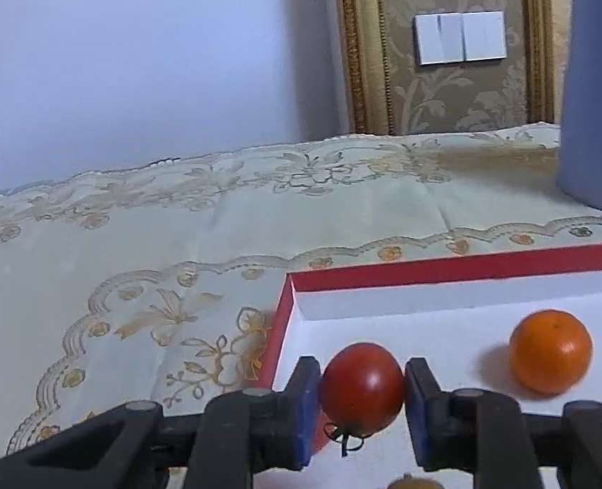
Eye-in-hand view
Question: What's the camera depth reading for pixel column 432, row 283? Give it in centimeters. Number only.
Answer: 31.5

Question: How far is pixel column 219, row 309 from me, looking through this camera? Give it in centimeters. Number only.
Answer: 36.2

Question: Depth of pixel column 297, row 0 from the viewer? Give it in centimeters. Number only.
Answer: 89.2

